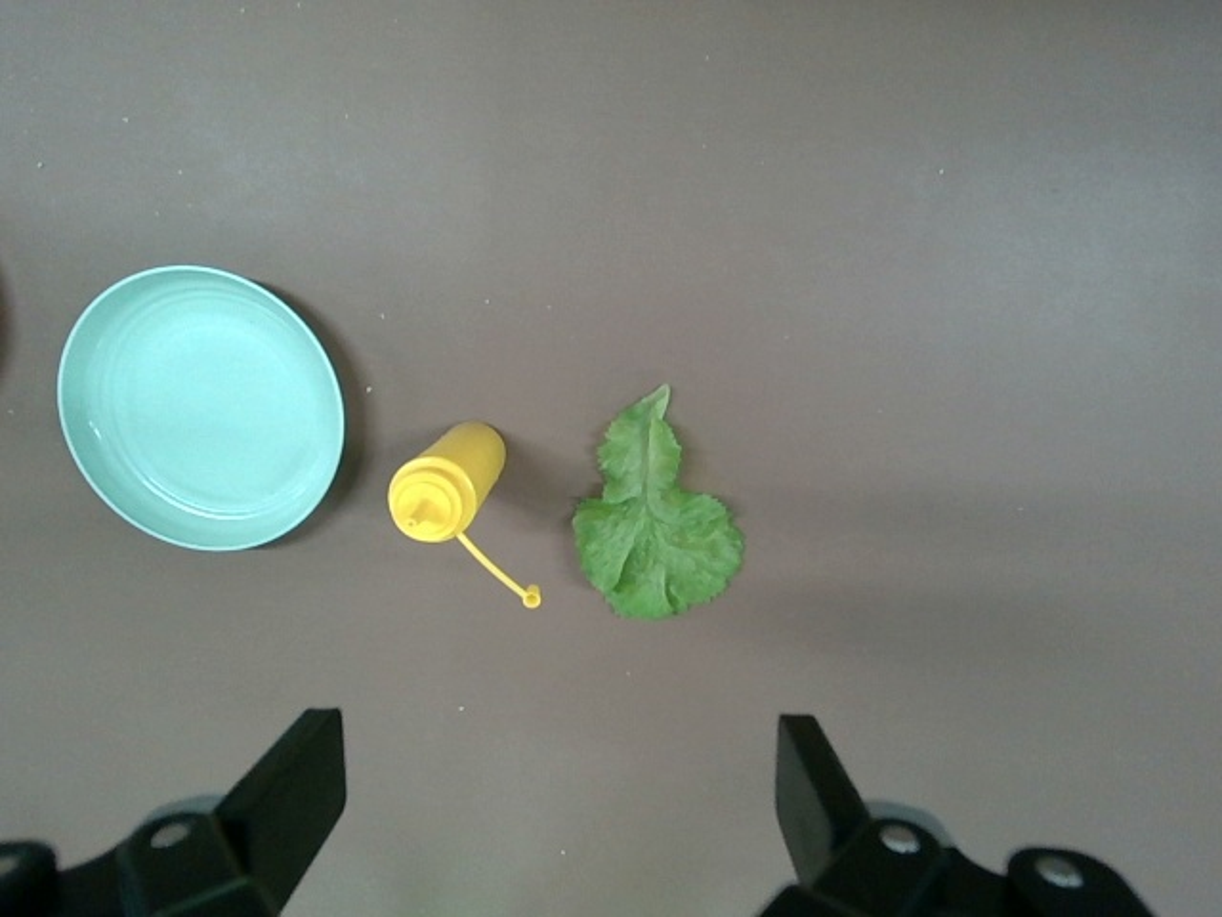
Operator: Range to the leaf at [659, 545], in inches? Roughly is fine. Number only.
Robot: 21
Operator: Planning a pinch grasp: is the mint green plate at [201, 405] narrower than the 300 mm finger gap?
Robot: yes
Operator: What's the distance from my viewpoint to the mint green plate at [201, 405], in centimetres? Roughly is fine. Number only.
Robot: 53
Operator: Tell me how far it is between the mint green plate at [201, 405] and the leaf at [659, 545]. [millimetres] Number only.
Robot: 343
